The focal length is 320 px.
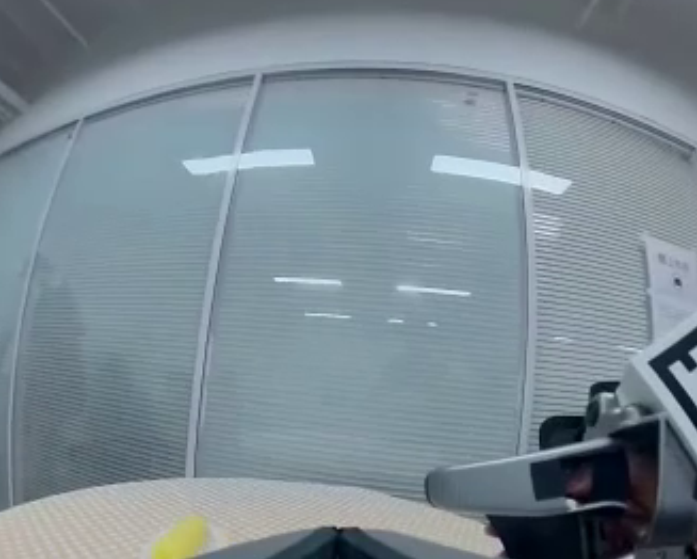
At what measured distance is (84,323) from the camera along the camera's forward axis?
1.10m

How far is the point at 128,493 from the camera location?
493 millimetres

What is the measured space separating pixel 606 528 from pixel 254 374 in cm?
100.2

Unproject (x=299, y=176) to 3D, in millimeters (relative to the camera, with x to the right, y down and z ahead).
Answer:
(-178, -392, 1229)

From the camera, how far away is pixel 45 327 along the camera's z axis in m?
1.11

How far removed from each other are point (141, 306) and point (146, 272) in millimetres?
138

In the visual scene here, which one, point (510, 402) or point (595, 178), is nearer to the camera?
point (510, 402)

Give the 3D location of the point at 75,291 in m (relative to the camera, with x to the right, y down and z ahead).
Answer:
(-1.172, -0.020, 1.151)

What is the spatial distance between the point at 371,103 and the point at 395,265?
731 mm

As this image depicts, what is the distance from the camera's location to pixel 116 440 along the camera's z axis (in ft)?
3.04

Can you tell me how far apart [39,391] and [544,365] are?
79.65 inches

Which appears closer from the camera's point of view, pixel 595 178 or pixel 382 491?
pixel 382 491

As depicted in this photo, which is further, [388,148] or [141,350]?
[388,148]

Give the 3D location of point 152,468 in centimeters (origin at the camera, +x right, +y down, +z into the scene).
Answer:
(-71.0, 63.9, 88.8)

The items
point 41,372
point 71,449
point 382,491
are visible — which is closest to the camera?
point 382,491

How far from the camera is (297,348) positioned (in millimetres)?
1007

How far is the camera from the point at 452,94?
1336 mm

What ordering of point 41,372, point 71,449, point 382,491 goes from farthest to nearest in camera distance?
1. point 41,372
2. point 71,449
3. point 382,491

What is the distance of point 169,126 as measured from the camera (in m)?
1.39

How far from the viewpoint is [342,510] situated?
0.59 metres

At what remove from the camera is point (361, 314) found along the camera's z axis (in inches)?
40.63

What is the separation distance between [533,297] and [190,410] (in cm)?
122.1

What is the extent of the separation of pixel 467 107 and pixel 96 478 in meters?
2.12
